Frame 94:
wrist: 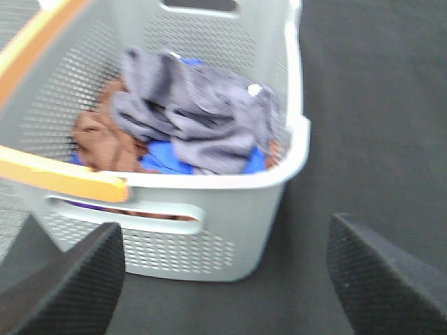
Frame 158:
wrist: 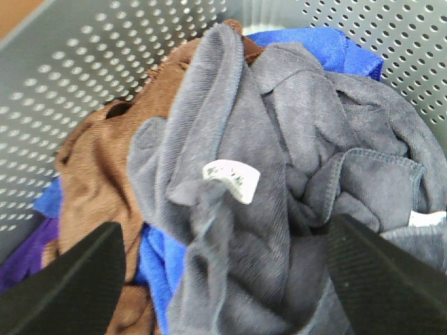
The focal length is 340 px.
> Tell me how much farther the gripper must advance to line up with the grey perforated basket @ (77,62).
10.9 cm
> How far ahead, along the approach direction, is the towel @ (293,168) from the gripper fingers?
12.7 cm
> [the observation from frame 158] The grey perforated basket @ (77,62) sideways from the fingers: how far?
left 8.3 cm
